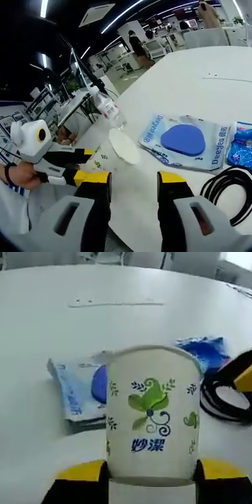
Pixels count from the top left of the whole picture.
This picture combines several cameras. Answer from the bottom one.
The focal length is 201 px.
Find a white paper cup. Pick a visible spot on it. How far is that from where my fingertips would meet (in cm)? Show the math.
Where the fingertips would meet: pixel (147, 451), depth ~ 12.4 cm
White paper cup: pixel (153, 413), depth ~ 10.1 cm
Forward = object depth - fingertip depth = 10.1 - 12.4 = -2.3 cm
Right of the fingertips ~ 0.3 cm
Down from the fingertips ~ -3.1 cm
Total distance = sqrt(forward**2 + right**2 + down**2) = sqrt((-2.3)**2 + 0.3**2 + (-3.1)**2) = 3.9 cm
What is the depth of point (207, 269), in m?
2.638
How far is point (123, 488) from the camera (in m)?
0.175
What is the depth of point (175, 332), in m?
0.467
